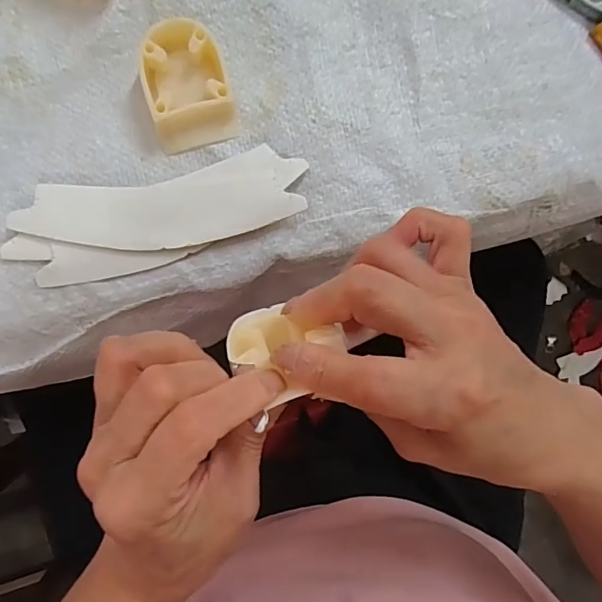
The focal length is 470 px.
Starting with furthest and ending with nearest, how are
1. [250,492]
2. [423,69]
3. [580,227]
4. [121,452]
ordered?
1. [580,227]
2. [423,69]
3. [250,492]
4. [121,452]

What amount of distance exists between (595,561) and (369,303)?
197 millimetres

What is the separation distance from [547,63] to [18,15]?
0.301 metres

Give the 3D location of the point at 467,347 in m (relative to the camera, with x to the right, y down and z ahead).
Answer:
(0.058, 0.017, 0.173)

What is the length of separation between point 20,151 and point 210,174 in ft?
0.351

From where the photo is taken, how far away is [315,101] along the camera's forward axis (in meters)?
0.279

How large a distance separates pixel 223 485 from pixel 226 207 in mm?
147

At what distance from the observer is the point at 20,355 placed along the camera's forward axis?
0.834 feet

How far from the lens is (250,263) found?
0.271m

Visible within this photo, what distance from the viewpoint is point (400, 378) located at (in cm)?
15.6

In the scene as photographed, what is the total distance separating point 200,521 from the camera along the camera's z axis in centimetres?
16.9

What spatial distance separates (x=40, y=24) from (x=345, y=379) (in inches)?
10.26

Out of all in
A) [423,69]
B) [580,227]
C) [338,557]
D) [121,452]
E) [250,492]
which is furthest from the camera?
[580,227]

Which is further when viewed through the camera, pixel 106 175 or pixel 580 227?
pixel 580 227

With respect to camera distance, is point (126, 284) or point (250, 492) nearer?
point (250, 492)

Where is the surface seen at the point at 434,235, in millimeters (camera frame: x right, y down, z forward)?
(54, -26, 207)

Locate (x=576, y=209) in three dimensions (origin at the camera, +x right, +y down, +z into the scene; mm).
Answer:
(168, -55, 317)

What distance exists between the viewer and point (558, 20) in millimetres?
303

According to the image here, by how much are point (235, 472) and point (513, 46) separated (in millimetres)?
284

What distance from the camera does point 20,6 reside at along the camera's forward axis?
260 mm

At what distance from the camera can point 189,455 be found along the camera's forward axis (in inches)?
5.88

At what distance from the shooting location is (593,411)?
0.690 feet

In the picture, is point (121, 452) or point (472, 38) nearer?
point (121, 452)
